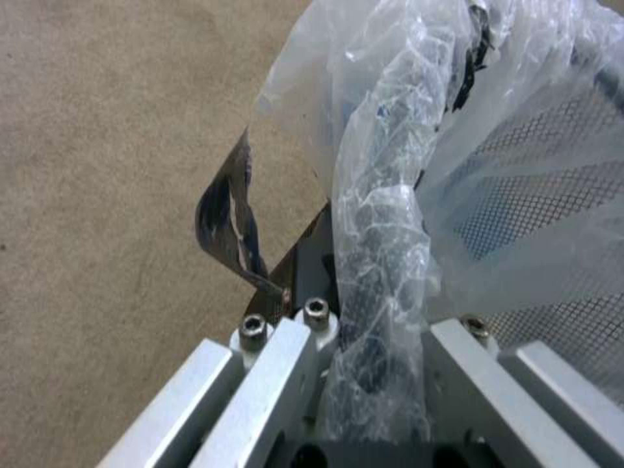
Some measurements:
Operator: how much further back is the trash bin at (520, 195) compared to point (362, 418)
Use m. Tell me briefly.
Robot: The extra depth of the trash bin at (520, 195) over point (362, 418) is 0.093 metres.
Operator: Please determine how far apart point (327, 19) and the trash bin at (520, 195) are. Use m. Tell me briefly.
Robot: Point (327, 19) and the trash bin at (520, 195) are 0.139 metres apart.
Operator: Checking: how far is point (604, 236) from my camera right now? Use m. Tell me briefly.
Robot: Looking through the camera, point (604, 236) is about 0.174 metres away.
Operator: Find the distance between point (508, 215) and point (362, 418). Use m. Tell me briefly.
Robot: The Euclidean distance from point (508, 215) to point (362, 418) measures 0.151 metres.
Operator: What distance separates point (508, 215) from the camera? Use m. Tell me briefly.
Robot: The camera is separated from point (508, 215) by 0.192 metres.
